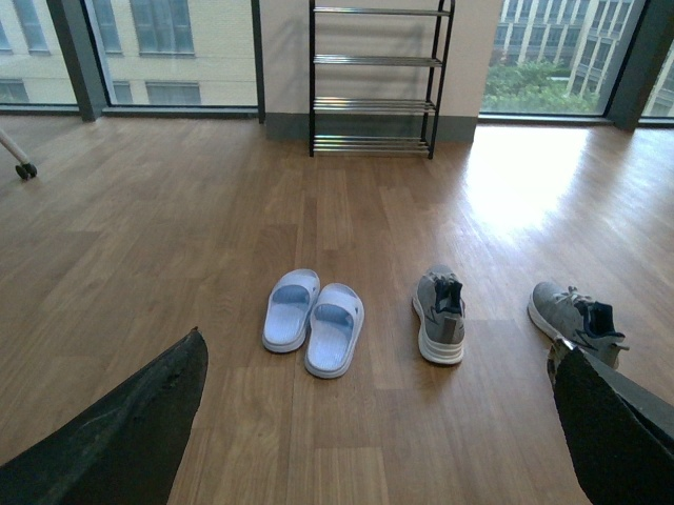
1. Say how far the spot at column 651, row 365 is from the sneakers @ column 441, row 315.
Looks like 41.6 cm.
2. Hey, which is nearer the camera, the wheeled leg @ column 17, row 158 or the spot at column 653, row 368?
The spot at column 653, row 368, I think.
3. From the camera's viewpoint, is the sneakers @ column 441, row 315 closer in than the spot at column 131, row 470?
Nope
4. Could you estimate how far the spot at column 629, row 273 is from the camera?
103.9 cm from the camera.
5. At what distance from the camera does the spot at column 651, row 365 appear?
Roughly 78.0 cm from the viewpoint.
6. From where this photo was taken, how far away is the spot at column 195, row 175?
Close to 149.5 cm.
